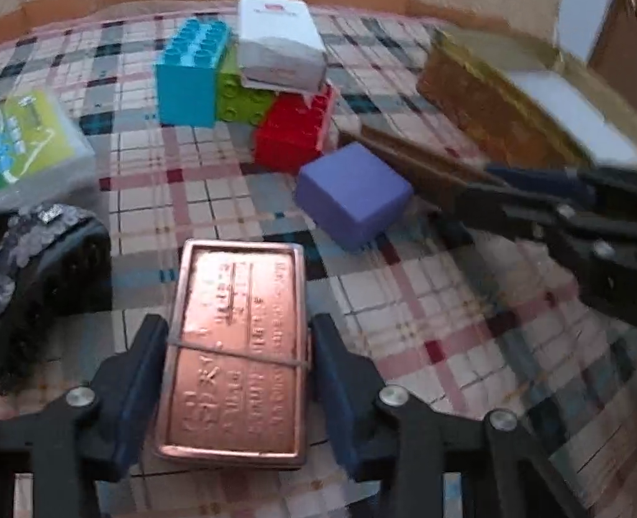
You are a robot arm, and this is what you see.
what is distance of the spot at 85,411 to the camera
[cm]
6.6 centimetres

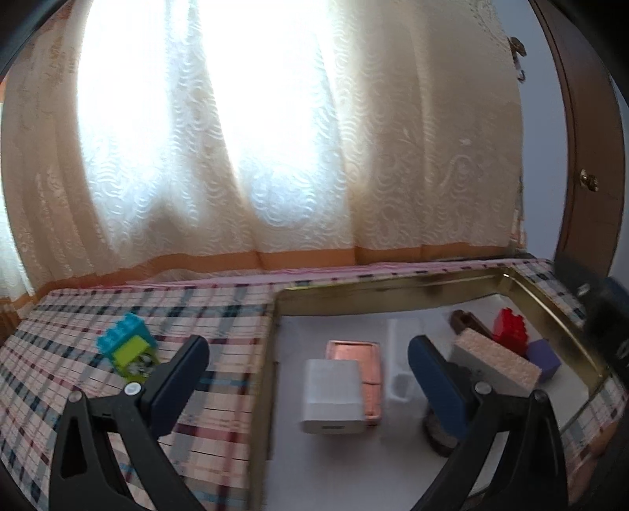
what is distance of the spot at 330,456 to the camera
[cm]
12.3 centimetres

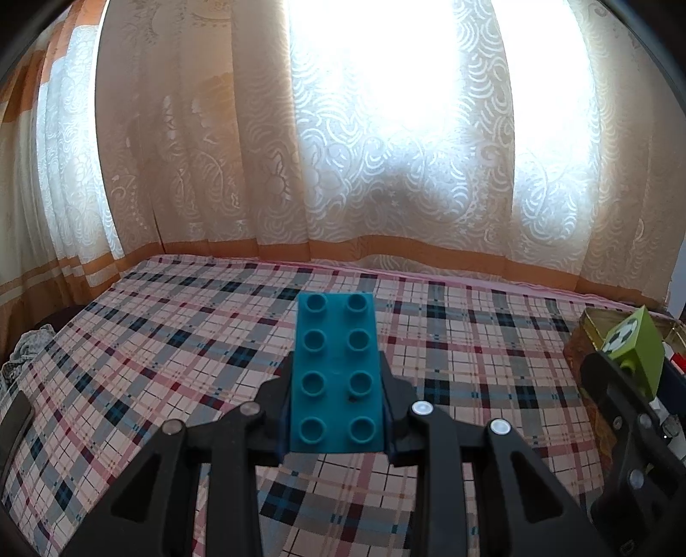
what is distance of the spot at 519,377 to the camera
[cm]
18.1 centimetres

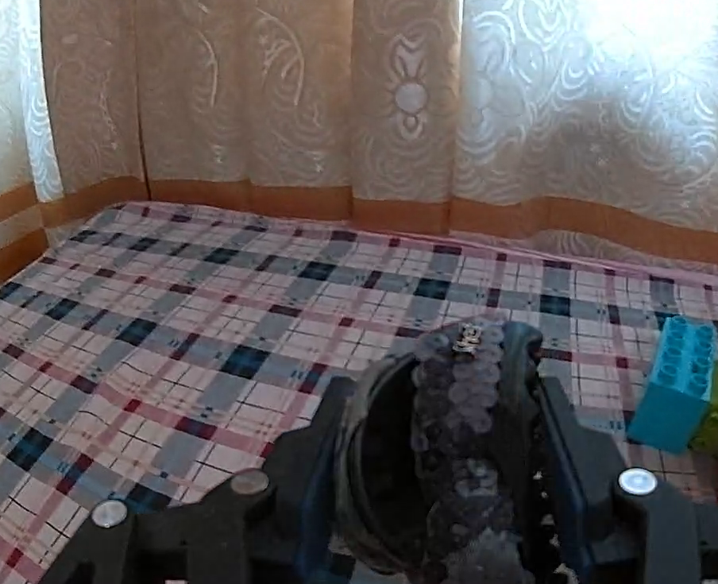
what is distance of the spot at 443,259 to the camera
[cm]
36.3 centimetres

